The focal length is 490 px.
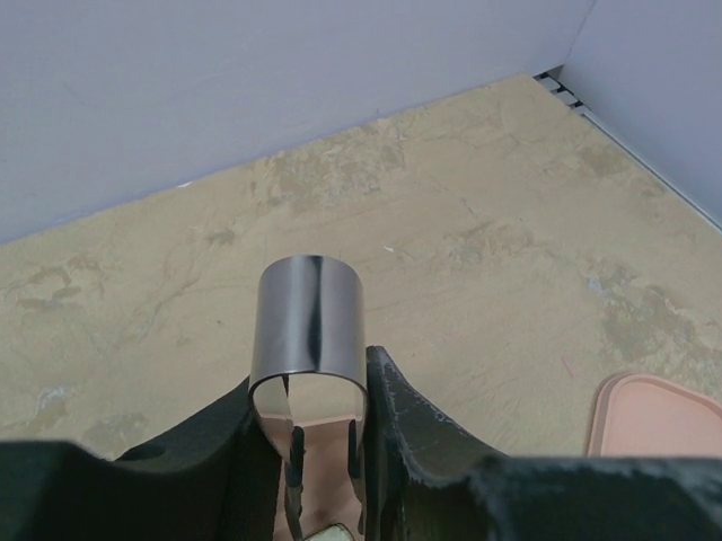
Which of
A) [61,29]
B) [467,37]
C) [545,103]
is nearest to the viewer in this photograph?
[61,29]

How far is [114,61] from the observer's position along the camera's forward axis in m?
0.319

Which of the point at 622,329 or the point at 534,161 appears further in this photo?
the point at 534,161

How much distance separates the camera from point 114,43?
310 millimetres

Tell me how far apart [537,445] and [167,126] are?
1.164 ft

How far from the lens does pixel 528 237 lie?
42.1cm

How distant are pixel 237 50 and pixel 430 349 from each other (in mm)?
264

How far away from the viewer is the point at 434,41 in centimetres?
45.6

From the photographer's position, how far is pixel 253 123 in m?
0.414

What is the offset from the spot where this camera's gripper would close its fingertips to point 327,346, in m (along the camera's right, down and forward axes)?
(0.002, -0.009, -0.044)

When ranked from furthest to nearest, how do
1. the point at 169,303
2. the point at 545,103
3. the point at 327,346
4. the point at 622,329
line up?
the point at 545,103 > the point at 622,329 > the point at 169,303 > the point at 327,346

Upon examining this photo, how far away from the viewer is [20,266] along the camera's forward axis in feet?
1.168

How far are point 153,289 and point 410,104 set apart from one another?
31.2 centimetres

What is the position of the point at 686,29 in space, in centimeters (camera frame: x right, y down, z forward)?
(31.4, -23.3, 46.7)

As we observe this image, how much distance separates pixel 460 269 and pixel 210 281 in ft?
0.646

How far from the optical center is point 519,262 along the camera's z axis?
1.328ft

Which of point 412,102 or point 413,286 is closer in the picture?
point 413,286

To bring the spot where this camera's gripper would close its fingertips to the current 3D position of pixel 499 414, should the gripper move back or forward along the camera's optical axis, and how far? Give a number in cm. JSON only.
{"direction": "forward", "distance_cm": 18.1}

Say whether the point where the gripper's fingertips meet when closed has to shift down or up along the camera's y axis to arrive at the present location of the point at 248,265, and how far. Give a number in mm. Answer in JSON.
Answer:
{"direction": "up", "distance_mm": 29}

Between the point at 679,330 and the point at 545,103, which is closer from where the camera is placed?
the point at 679,330

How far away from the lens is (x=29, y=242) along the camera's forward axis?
0.369m

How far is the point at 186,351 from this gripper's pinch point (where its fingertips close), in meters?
0.218

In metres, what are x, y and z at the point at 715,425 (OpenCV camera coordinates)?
(0.244, 0.107, 0.330)

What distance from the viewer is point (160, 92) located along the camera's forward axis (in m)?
0.351

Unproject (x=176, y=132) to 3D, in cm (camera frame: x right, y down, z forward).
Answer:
(-14.6, -10.9, 38.1)

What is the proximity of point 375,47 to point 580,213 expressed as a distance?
0.237m

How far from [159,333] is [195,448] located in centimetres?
28.7
